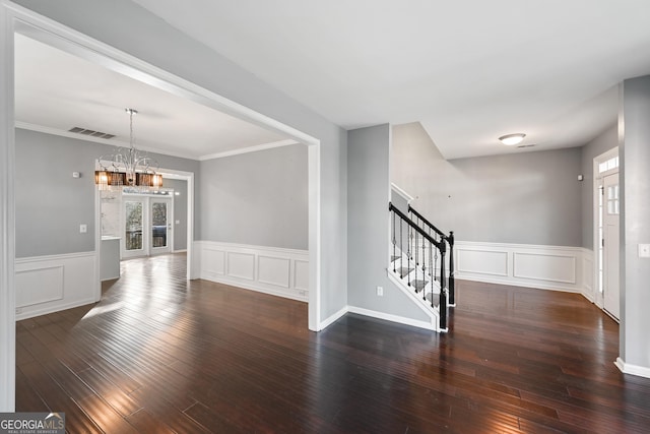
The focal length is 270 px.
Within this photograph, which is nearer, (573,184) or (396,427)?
(396,427)

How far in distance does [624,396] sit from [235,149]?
238 inches

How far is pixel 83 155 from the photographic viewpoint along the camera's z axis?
4469mm

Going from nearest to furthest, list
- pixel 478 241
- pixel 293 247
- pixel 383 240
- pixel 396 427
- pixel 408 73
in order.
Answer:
1. pixel 396 427
2. pixel 408 73
3. pixel 383 240
4. pixel 293 247
5. pixel 478 241

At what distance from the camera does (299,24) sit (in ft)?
5.98

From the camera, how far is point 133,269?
6953mm

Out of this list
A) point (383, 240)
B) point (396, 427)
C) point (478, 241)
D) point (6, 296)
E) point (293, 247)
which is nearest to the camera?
point (6, 296)

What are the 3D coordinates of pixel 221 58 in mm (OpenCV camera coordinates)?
(-833, -1280, 2160)

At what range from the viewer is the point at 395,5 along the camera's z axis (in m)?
1.64

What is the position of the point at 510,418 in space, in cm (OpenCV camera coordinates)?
(134, 145, 193)

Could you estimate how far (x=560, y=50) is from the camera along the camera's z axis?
2057 mm

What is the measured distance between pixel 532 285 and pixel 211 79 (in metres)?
6.35

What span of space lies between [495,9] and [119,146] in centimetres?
579

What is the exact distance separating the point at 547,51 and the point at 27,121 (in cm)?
622

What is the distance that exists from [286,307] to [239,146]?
3158 mm

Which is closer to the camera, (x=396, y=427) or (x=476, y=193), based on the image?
(x=396, y=427)

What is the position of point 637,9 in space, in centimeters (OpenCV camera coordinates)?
(195, -129, 167)

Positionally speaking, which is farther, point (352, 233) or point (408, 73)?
point (352, 233)

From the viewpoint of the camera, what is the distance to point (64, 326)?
3486 mm

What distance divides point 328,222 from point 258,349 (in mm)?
1709

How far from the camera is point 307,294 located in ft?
15.1

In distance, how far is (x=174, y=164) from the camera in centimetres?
567

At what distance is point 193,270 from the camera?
6000 millimetres
